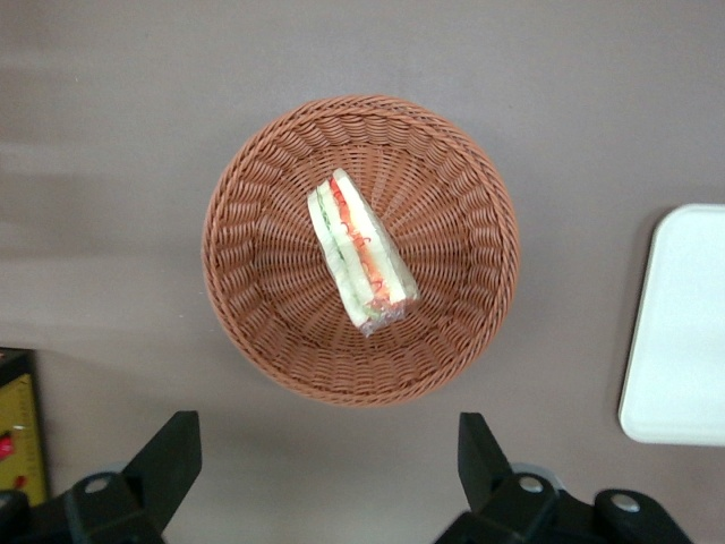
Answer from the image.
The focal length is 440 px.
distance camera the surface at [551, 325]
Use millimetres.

474

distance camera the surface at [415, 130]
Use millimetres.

383

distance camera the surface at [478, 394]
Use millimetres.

495

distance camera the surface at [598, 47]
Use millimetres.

407

